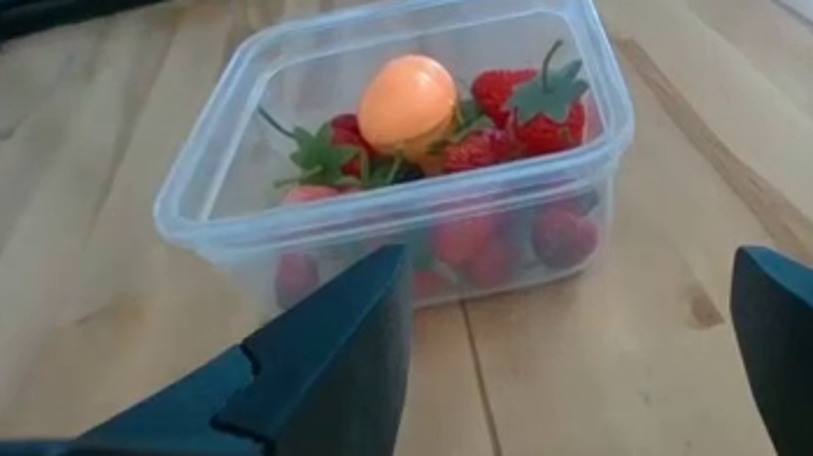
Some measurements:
The pink-orange round fruit sits 30 cm from the camera.
The pink-orange round fruit is positioned to the gripper's left.
